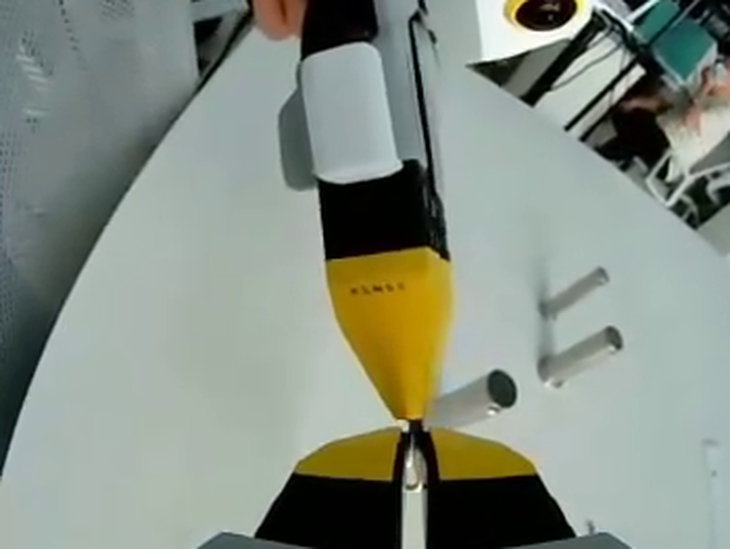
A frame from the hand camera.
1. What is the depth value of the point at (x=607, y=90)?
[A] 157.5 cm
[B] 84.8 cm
A
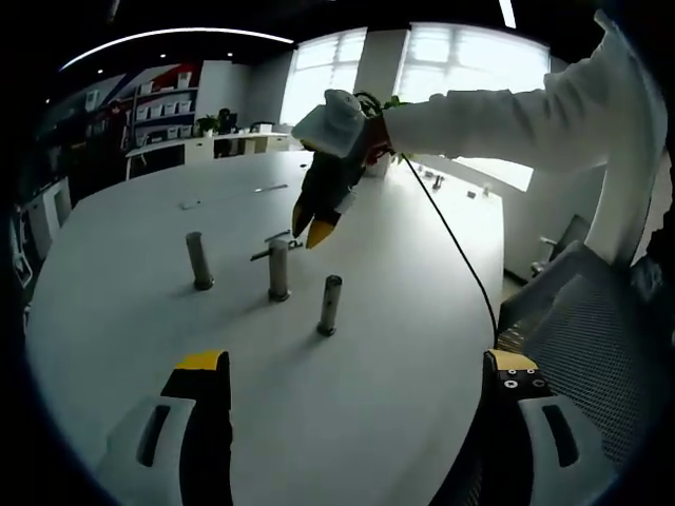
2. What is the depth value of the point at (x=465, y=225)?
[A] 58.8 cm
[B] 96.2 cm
A
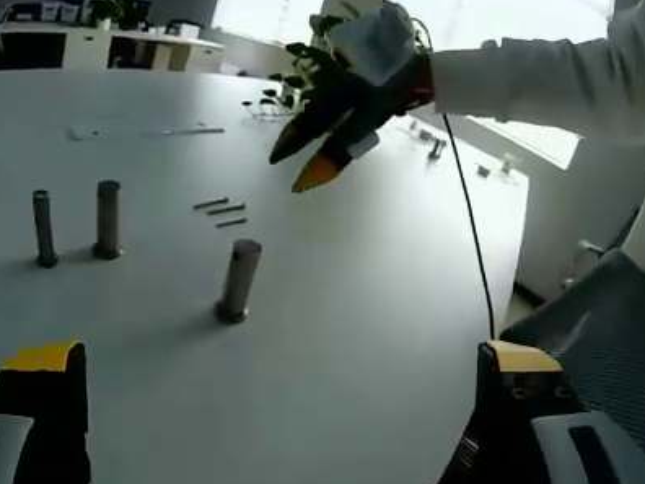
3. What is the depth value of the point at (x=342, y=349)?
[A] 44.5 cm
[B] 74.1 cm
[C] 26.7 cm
C
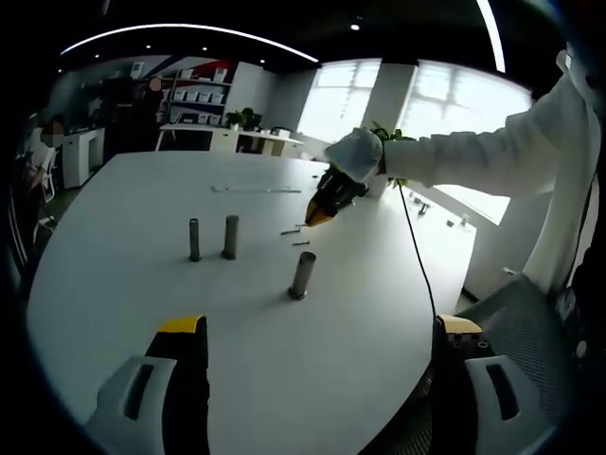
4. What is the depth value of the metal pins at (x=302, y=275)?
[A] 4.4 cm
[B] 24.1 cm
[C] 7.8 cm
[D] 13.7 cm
B
